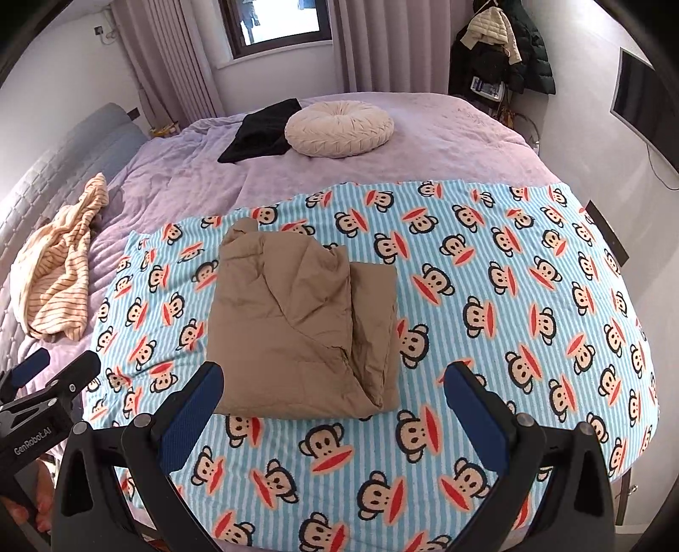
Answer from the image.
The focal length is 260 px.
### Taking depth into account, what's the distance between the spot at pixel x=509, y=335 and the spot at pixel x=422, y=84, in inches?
72.6 in

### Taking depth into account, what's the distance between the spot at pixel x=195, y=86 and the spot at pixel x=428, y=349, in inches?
82.2 in

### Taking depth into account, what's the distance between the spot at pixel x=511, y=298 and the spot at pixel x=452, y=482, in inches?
14.1 in

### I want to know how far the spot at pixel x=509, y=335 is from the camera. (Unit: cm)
39.7 cm

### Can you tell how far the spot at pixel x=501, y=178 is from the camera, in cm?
62.3 cm

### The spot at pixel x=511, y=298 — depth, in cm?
43.6 cm

